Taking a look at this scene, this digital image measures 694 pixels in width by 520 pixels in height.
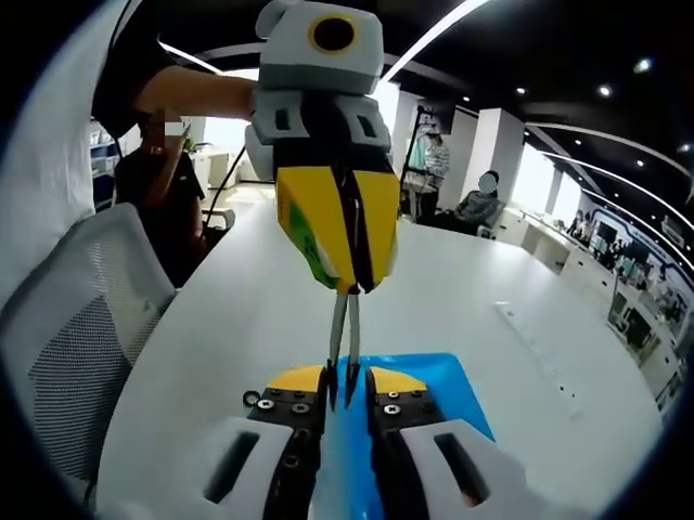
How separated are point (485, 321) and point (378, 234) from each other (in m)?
0.372

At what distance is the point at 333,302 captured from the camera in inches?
13.44

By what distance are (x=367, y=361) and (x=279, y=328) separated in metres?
0.129

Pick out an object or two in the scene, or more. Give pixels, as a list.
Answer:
- thin metal tweezers (354, 323)

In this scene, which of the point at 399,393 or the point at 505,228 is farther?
the point at 505,228

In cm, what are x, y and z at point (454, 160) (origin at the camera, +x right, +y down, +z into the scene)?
(203.7, -199.8, 373.4)

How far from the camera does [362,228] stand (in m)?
0.083

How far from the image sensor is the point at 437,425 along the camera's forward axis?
5.4 cm

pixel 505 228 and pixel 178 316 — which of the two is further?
pixel 505 228

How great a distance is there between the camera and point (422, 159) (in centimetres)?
167.7

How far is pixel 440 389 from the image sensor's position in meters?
0.204

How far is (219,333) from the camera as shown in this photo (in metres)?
0.238

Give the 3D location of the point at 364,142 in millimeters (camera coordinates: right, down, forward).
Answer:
(8, -61, 102)

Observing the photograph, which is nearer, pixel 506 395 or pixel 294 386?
pixel 294 386

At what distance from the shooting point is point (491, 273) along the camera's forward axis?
535 mm

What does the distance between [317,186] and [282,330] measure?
8.97 inches

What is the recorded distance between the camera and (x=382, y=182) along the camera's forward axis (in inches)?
3.67
